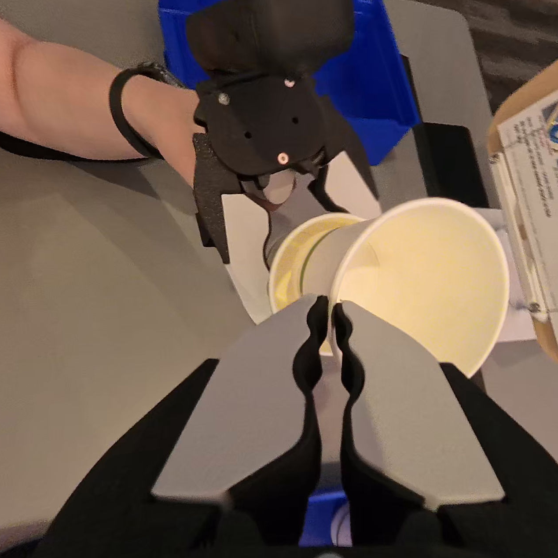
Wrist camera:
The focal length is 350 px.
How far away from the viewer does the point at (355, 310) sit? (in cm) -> It's about 11.3 centimeters away.
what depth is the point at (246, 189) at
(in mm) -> It's about 269 millimeters away.
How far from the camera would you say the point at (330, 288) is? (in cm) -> The point at (330, 288) sits about 13.8 centimeters away.
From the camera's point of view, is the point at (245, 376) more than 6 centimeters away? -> Yes.
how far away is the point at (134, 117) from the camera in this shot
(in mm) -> Its depth is about 303 millimeters.
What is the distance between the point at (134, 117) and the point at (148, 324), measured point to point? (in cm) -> Around 21.7 centimeters.
